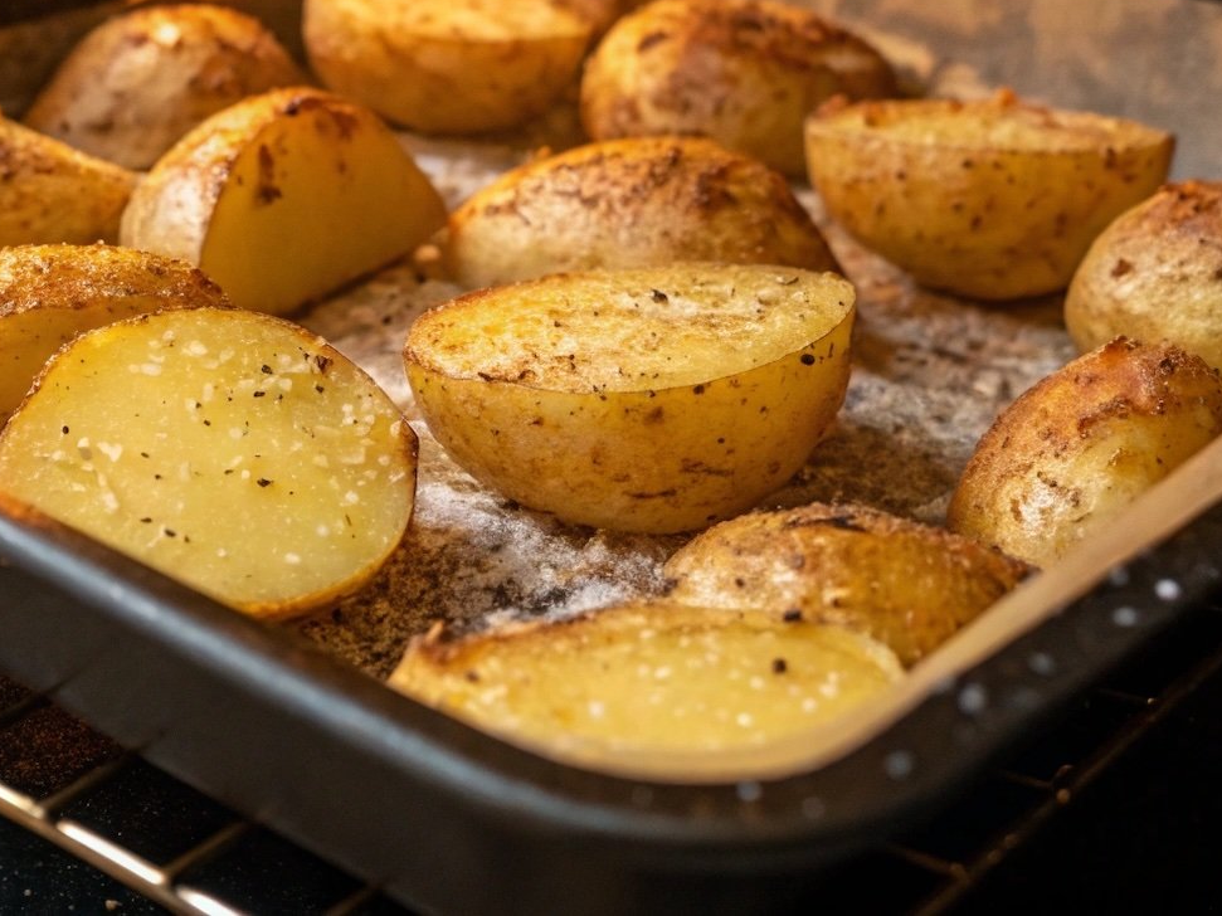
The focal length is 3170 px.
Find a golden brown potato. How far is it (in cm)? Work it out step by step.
Pixel: (638, 386)
Endpoints: (420, 400), (847, 374)
Size in the image = sqrt((847 - 420)^2 + (400 - 374)^2) = 428 px
Actual size ≈ 7.2 cm
Distance = focal length * actual size / size in the image = 3170 * 7.2 / 428 = 53.3 cm
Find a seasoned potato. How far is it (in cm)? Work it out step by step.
Pixel: (652, 681)
Endpoints: (394, 686), (901, 672)
Size in the image = sqrt((901 - 394)^2 + (686 - 672)^2) = 507 px
Actual size ≈ 7.0 cm
Distance = focal length * actual size / size in the image = 3170 * 7.0 / 507 = 43.8 cm
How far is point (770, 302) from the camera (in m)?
0.55
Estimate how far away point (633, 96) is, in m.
0.68
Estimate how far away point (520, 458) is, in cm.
53.1
